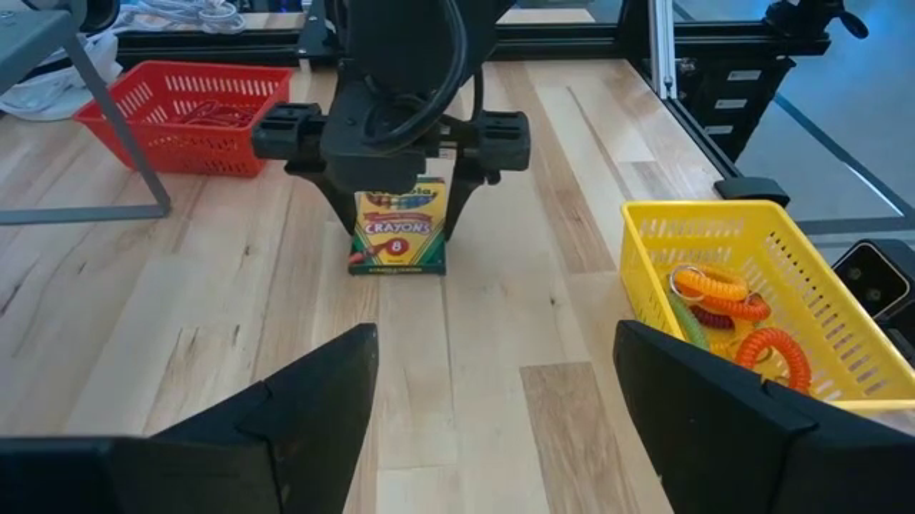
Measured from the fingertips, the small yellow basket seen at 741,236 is 292 millimetres away.
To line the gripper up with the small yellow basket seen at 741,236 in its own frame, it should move 189 millimetres to the right and 40 millimetres down.
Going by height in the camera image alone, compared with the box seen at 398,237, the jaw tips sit lower.
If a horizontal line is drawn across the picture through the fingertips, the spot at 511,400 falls below it.
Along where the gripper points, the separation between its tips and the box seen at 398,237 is 243 millimetres.
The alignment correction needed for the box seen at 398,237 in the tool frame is 59 millimetres to the left and 48 millimetres down.
